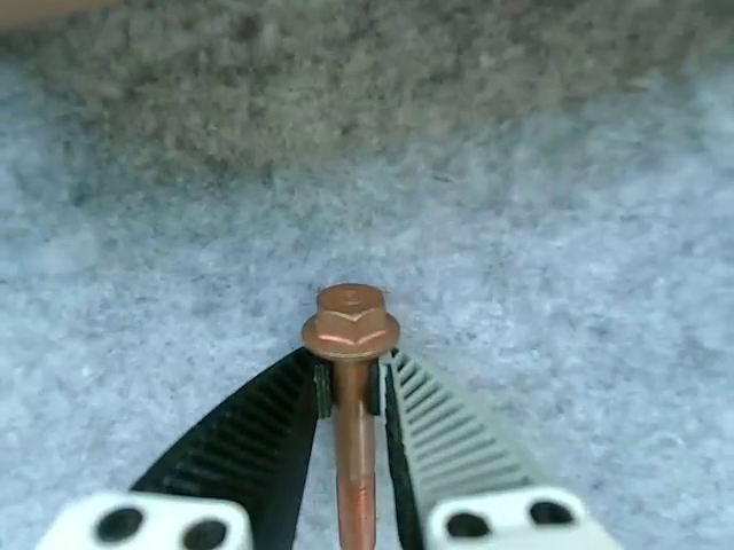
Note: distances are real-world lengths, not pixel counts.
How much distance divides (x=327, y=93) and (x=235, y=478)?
0.07 metres

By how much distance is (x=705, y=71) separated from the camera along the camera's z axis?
0.09 m

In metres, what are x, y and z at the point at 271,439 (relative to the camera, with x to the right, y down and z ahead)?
(-0.016, 0.030, 0.093)

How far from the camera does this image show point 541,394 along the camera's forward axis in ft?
0.40

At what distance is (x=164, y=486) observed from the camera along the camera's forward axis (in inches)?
3.15

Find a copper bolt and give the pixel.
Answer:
[351, 344]

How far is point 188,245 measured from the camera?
106 millimetres

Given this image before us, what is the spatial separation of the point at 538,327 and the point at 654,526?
0.08 metres

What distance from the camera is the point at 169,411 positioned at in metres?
0.13

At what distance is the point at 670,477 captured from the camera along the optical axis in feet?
0.43

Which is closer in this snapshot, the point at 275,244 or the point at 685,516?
the point at 275,244

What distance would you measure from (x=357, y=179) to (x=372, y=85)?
17 mm

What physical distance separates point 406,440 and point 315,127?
5.8cm

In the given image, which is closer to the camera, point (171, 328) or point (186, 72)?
point (186, 72)

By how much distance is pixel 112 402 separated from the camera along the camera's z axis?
0.413 ft

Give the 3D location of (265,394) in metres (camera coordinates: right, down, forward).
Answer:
(-0.019, 0.025, 0.104)

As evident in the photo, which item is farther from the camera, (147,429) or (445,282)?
(147,429)

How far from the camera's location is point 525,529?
0.07 m
